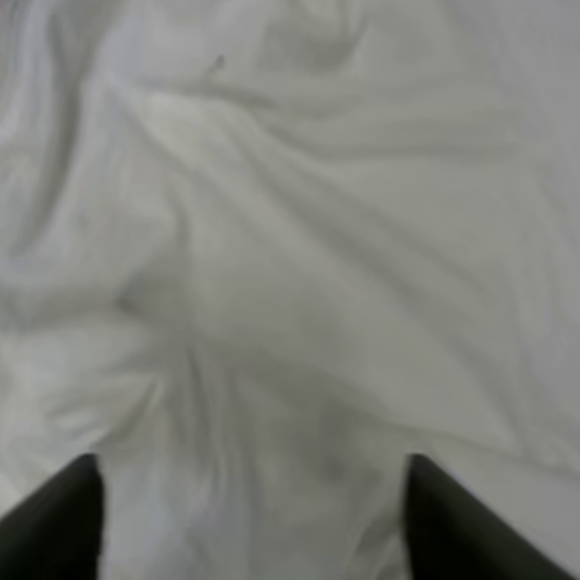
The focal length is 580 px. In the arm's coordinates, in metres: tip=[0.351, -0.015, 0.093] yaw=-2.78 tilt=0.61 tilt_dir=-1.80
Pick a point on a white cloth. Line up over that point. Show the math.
White cloth: at (335, 214)
Where the gripper would land: (141, 389)
Gap right in the image ≈ 0.073 m
Gap up in the image ≈ 0.065 m
Image right, in the arm's axes = (cos(yaw), sin(yaw)) = (cos(-2.78), sin(-2.78)) = (-0.935, -0.354)
Image up, in the arm's axes = (-sin(yaw), cos(yaw)) = (0.354, -0.935)
Move = gap right * image right + gap up * image up = 0.073 * (-0.935, -0.354) + 0.065 * (0.354, -0.935) = (-0.045, -0.087) m
Goal = tip + move = (0.351, -0.015) + (-0.045, -0.087) = (0.306, -0.102) m
Distance to move = sqrt((-0.045)^2 + (-0.087)^2) = 0.098 m
Lined up before moving (within 0.02 m)? 0.098 >= 0.02, so no
